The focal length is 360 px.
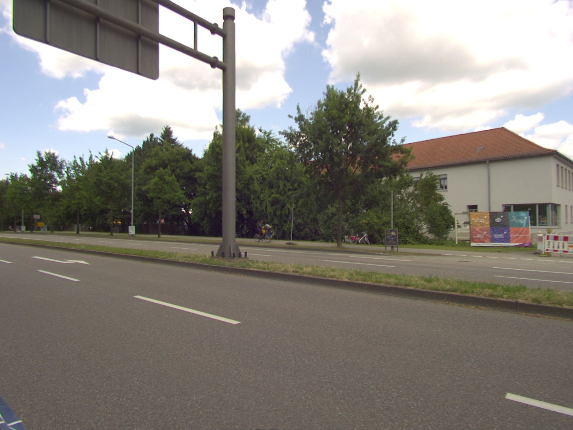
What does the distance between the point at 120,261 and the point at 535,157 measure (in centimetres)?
3730

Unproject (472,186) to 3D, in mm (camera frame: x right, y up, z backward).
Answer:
(19477, 2937, -38498)

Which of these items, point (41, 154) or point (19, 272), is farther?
point (41, 154)

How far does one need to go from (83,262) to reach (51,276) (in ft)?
10.8

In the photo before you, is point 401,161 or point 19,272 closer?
point 19,272

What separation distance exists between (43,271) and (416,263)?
41.9 ft

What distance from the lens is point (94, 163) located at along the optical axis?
3912 centimetres

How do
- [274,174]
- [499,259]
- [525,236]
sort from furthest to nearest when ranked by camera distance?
1. [274,174]
2. [525,236]
3. [499,259]

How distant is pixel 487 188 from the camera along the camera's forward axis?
3754cm

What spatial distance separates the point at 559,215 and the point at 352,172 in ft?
87.6

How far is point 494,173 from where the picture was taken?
3715 cm

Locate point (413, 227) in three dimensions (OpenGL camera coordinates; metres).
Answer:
(9.85, -0.98, -28.44)

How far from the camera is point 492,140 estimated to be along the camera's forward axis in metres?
40.9

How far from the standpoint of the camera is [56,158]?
5341cm

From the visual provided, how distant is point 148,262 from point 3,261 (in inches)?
236

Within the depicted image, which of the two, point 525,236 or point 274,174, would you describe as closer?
point 525,236

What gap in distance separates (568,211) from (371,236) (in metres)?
24.6

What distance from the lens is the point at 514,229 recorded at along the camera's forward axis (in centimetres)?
2703

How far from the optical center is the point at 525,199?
3518cm

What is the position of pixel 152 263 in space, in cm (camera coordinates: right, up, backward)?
(-440, -156, -1150)

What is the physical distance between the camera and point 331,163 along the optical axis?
776 inches

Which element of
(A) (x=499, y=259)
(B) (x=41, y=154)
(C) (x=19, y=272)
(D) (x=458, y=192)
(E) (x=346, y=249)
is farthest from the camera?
(B) (x=41, y=154)

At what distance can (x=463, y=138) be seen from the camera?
44.4 metres
